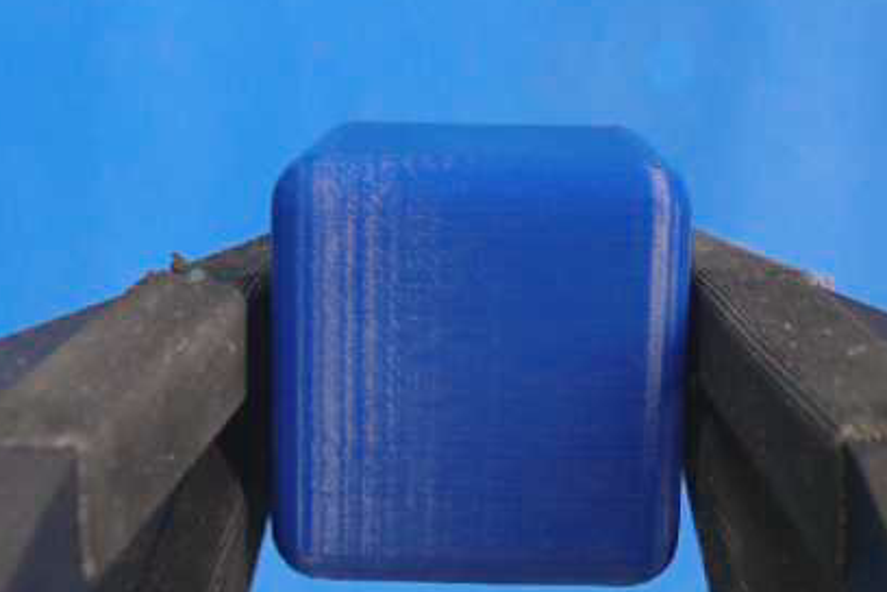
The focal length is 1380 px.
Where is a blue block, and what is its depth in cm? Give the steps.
Position in the image: (481, 353)
Edge pixels: (269, 350), (686, 358)
Apparent span = sqrt((686 - 269)**2 + (358 - 350)**2) = 417 px
Physical span ~ 3.9 cm
Depth = focal length * physical span / apparent span = 1380 * 3.9 / 417 = 12.9 cm
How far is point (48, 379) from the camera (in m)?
0.11
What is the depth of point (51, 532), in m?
0.09
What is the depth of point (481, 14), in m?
0.35
